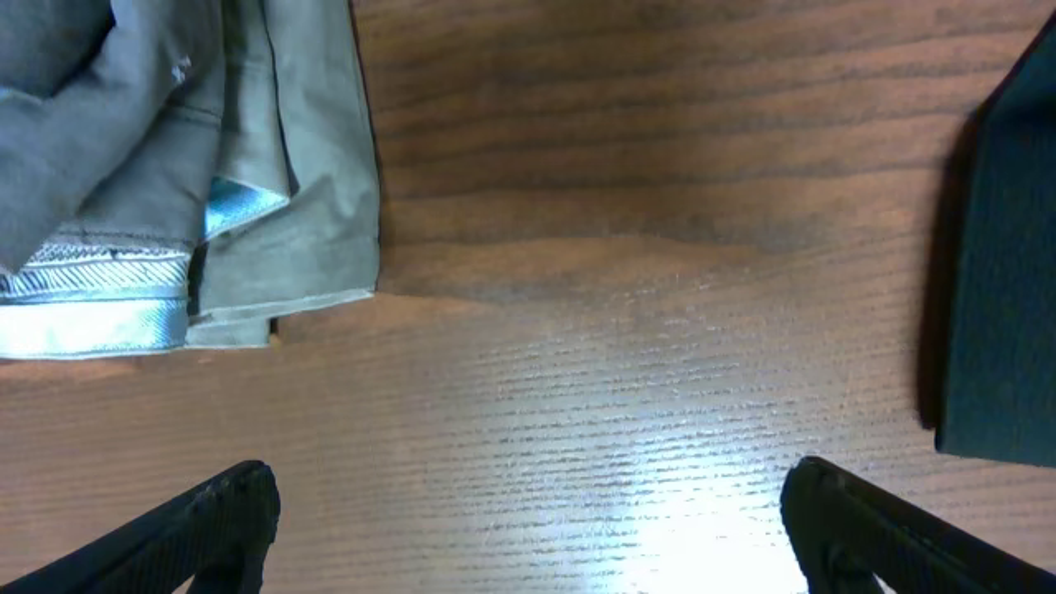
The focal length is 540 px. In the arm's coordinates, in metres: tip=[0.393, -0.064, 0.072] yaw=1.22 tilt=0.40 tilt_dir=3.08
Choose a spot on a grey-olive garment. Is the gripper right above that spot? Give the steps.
Grey-olive garment: pixel (294, 264)
Going straight down, the gripper lands at: (559, 381)
Offset right in the image ≈ -0.082 m
Offset up in the image ≈ 0.037 m
Image right, in the arm's axes = (cos(yaw), sin(yaw)) = (cos(1.22), sin(1.22)) = (0.344, 0.939)
Image up, in the arm's axes = (-sin(yaw), cos(yaw)) = (-0.939, 0.344)
Move = offset right * image right + offset up * image up = -0.082 * (0.344, 0.939) + 0.037 * (-0.939, 0.344) = (-0.063, -0.064) m
Target = tip + move = (0.393, -0.064) + (-0.063, -0.064) = (0.330, -0.128) m
Distance to move = sqrt((-0.063)^2 + (-0.064)^2) = 0.090 m
Lined up (within 0.02 m)? 0.090 >= 0.02, so no
